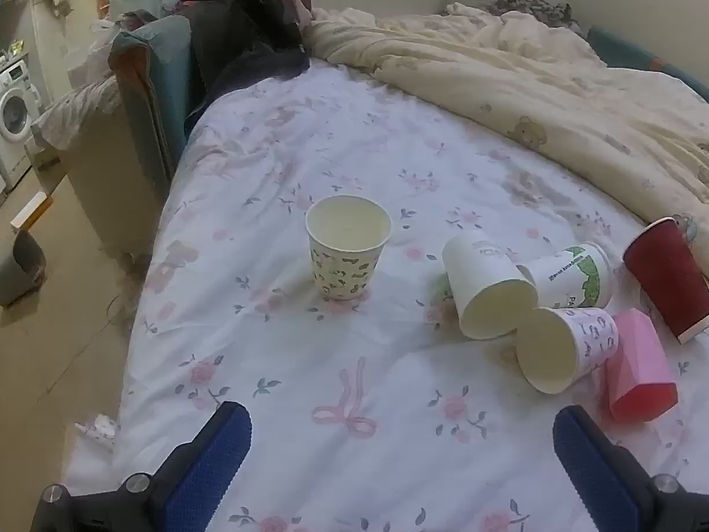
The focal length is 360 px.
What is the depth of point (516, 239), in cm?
39.9
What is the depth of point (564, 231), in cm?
42.0
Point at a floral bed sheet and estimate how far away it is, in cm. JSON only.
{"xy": [312, 397], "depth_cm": 25.2}
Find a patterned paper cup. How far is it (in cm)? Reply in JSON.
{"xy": [348, 247], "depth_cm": 27.0}
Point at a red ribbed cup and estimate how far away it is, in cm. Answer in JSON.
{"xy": [670, 279], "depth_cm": 31.0}
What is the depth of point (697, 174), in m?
0.486
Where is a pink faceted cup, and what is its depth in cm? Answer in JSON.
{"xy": [638, 367], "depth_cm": 24.3}
